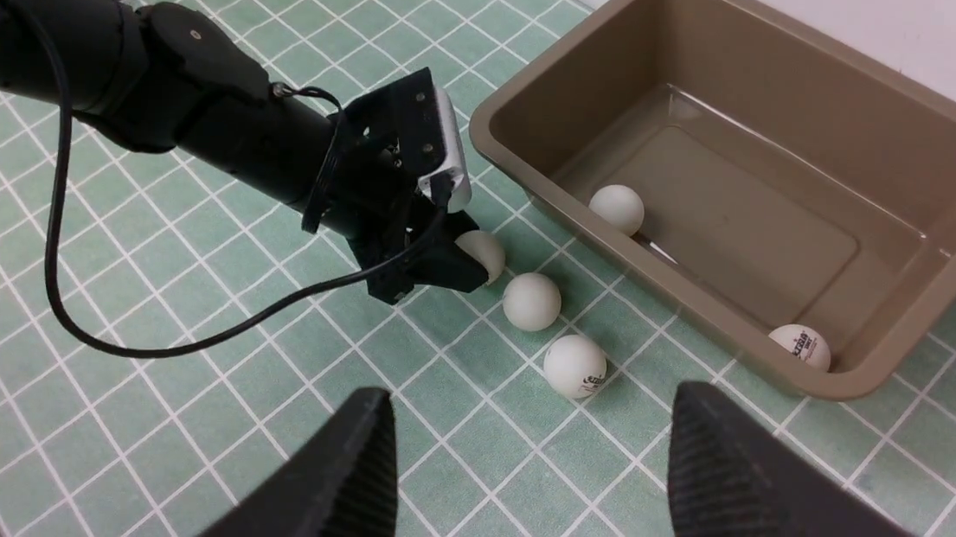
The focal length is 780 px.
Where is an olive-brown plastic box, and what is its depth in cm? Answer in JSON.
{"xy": [835, 189], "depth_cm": 58.9}
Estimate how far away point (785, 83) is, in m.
0.577
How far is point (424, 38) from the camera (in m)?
0.744
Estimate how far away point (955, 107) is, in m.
0.502
